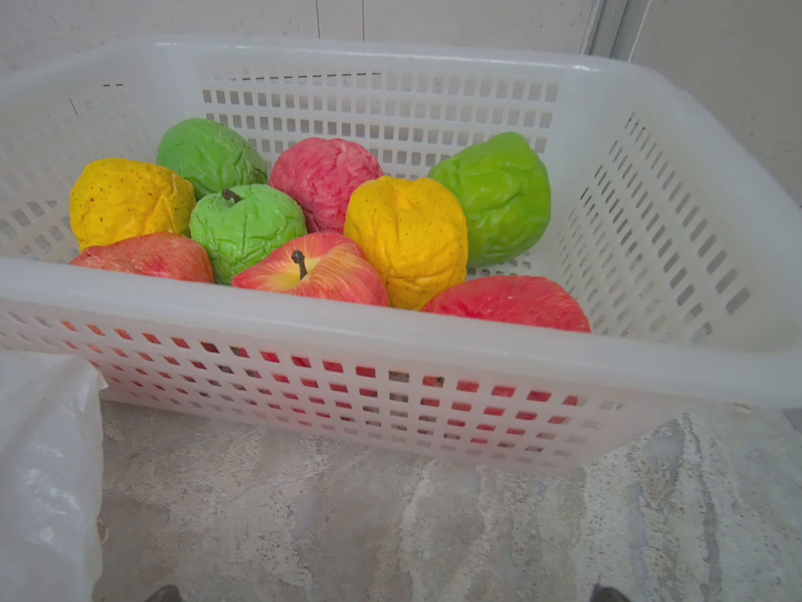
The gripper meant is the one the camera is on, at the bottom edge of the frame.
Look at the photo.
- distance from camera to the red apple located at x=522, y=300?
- 15.9cm
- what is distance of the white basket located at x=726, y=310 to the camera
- 13.7cm
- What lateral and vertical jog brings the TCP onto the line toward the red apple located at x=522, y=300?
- 5.0cm to the right, 3.6cm up
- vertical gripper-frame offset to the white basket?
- 4.0cm up
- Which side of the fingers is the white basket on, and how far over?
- 11.2cm to the right
